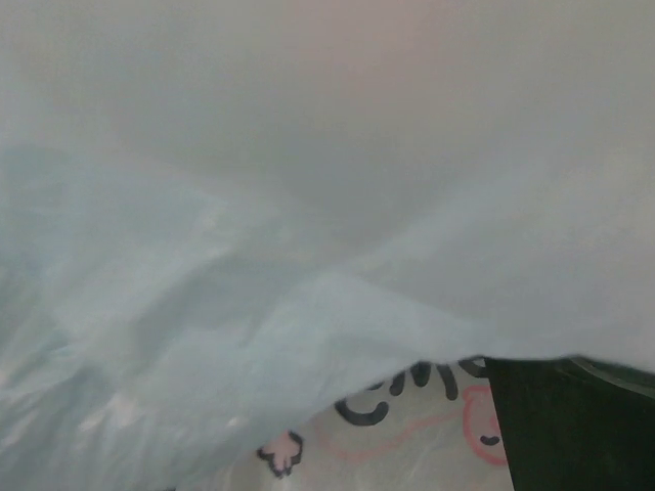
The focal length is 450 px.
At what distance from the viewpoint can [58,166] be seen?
20.5 cm

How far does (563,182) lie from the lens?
0.178 m

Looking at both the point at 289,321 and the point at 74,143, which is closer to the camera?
the point at 289,321

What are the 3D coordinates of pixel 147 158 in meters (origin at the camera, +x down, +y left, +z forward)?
(-0.039, 0.078, 0.202)

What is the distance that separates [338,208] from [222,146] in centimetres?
5.8

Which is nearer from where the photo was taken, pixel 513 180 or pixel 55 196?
pixel 513 180

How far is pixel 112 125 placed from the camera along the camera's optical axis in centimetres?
20.5

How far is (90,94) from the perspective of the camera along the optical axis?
0.678ft

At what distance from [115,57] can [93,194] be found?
63mm

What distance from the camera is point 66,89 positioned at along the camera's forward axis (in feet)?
0.682

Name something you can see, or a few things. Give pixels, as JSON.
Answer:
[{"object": "film", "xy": [230, 205]}, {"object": "printed lettering", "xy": [421, 375]}]

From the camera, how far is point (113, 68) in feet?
0.678

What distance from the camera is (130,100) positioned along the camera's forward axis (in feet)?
0.676

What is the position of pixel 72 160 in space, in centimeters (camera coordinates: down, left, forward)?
(-3.8, 11.2, 20.4)

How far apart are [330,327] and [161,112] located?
0.123 meters

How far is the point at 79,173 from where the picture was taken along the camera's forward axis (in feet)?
0.666
